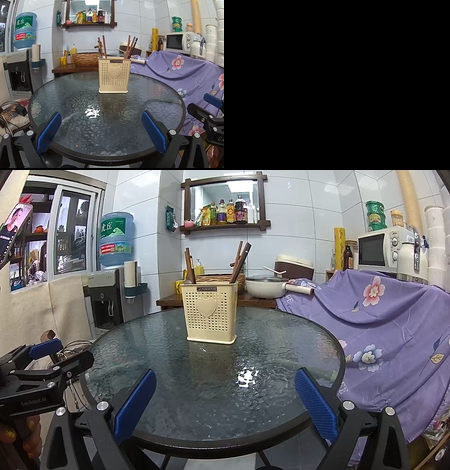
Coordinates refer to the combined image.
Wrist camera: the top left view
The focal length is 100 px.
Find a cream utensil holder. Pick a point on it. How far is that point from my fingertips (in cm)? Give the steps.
Where the fingertips would meet: at (101, 109), depth ≈ 13.1 cm
Cream utensil holder: at (113, 76), depth ≈ 42.4 cm
Forward = object depth − fingertip depth = 42.4 − 13.1 = 29.3 cm
Right of the fingertips ≈ 4.9 cm
Down from the fingertips ≈ -6.1 cm
Distance = √(forward² + right² + down²) = √(29.3² + 4.9² + (-6.1)²) = 30.3 cm
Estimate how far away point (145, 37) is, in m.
1.369
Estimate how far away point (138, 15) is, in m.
1.240
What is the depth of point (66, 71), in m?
0.998
